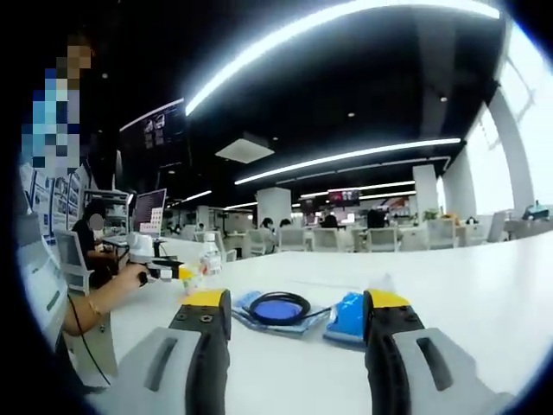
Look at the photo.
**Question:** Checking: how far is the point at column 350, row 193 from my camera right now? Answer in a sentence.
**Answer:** The point at column 350, row 193 appears at a camera distance of 3.47 m.

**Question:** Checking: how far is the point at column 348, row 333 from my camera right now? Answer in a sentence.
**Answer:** The point at column 348, row 333 appears at a camera distance of 0.23 m.

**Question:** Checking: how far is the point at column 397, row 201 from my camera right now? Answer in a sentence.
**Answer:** The point at column 397, row 201 appears at a camera distance of 4.59 m.

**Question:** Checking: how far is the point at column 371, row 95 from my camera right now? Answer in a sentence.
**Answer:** The point at column 371, row 95 appears at a camera distance of 2.30 m.

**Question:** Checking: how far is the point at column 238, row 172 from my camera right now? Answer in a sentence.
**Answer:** The point at column 238, row 172 appears at a camera distance of 5.12 m.

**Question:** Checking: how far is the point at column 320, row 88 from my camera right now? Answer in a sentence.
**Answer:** The point at column 320, row 88 appears at a camera distance of 2.28 m.

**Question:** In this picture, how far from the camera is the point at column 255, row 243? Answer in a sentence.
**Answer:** The distance from the camera to the point at column 255, row 243 comes out to 3.74 m.

